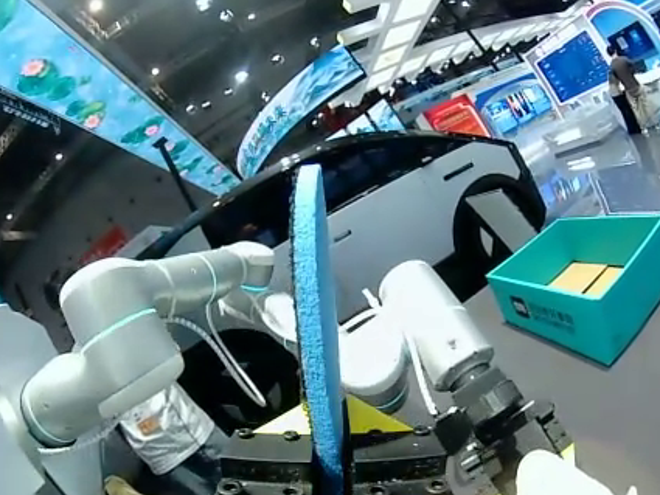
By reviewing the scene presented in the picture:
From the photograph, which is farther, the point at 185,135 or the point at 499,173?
the point at 185,135

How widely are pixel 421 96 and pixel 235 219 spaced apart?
640.4cm

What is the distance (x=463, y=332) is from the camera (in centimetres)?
37.9

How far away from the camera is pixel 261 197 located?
8.991 feet

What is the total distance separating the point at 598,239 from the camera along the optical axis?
61.1 cm

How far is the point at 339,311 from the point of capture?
2661mm

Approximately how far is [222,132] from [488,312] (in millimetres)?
7345

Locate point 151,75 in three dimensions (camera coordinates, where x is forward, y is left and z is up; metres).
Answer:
(4.797, 3.229, 3.241)

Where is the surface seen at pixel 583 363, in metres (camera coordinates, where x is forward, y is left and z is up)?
(0.433, -0.454, -0.195)

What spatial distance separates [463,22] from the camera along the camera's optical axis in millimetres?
6660

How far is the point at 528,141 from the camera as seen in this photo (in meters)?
5.86

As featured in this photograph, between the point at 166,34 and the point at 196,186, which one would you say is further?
the point at 196,186

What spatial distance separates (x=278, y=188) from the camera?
2.74 metres

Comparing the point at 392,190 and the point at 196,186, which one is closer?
the point at 392,190

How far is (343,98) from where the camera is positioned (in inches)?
275.94

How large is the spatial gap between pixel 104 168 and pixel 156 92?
7.116 feet

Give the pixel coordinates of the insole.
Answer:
(312, 280)

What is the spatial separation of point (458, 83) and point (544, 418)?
8733mm
